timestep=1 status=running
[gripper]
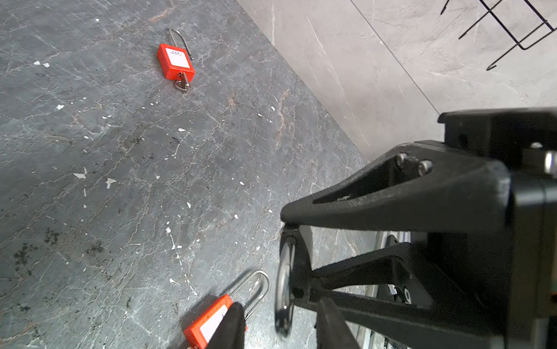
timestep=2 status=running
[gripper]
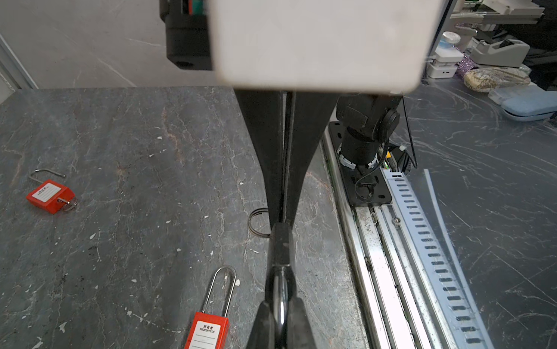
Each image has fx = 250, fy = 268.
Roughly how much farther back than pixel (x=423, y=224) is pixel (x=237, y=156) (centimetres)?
9.5
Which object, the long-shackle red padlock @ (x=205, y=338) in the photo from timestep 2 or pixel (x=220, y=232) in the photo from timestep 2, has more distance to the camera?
pixel (x=220, y=232) in the photo from timestep 2
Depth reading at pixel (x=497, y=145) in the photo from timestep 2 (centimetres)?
49.8
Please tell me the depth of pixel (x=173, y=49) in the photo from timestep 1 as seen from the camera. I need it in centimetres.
37.3
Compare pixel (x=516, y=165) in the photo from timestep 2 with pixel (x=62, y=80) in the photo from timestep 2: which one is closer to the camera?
pixel (x=516, y=165) in the photo from timestep 2
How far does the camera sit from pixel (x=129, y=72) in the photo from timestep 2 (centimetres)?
66.4
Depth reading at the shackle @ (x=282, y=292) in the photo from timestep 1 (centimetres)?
9.1
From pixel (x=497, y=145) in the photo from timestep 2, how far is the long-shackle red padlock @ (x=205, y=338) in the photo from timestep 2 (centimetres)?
60.6
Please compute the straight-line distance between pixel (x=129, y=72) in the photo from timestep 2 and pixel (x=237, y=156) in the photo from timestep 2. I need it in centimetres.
42.3
